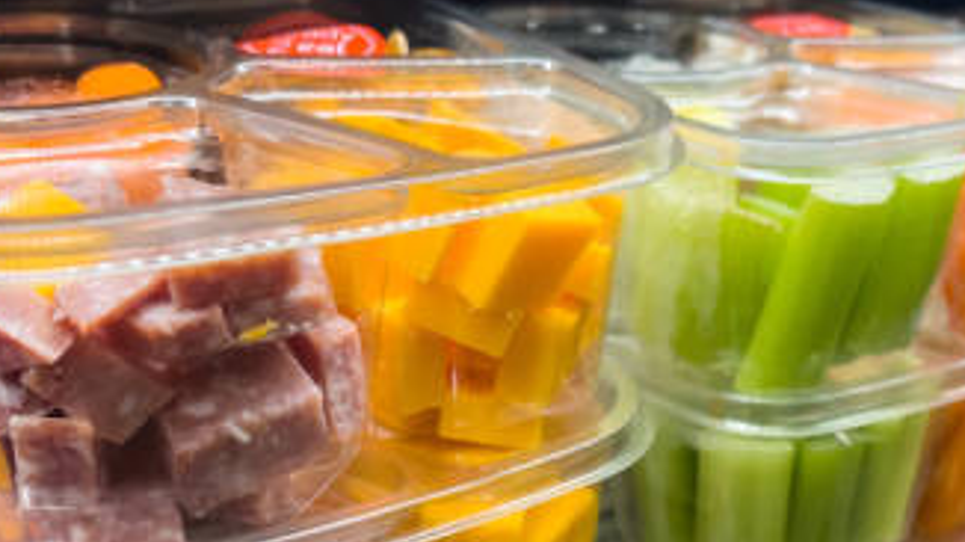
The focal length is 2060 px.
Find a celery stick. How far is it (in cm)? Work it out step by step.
Pixel: (815, 285)
Edges: (765, 389), (865, 182)
Apparent span = sqrt((865 - 765)**2 + (389 - 182)**2) = 230 px
True span ~ 5.7 cm
Depth = focal length * true span / apparent span = 2060 * 5.7 / 230 = 51.1 cm
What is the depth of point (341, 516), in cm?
43.6
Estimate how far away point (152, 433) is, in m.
0.406
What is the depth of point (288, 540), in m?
0.428
